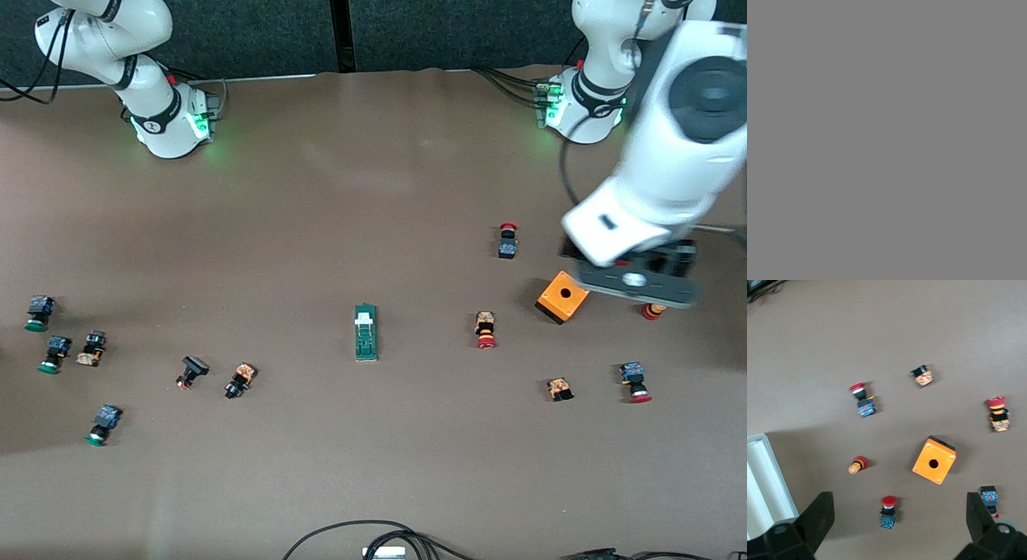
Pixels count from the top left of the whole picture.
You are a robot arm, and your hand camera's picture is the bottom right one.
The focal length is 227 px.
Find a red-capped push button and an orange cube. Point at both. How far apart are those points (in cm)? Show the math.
Red-capped push button: pixel (888, 511), depth: about 58.5 cm
Orange cube: pixel (933, 461), depth: about 50.9 cm
Gap in the image plane: about 18.2 cm
Depth gap = 58.5 - 50.9 = 7.6 cm
Total distance = sqrt(gap in the image plane^2 + depth gap^2) = sqrt(18.2^2 + 7.6^2) = 19.7 cm
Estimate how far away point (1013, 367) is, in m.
0.494
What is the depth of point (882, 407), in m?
0.557
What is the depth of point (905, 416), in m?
0.552
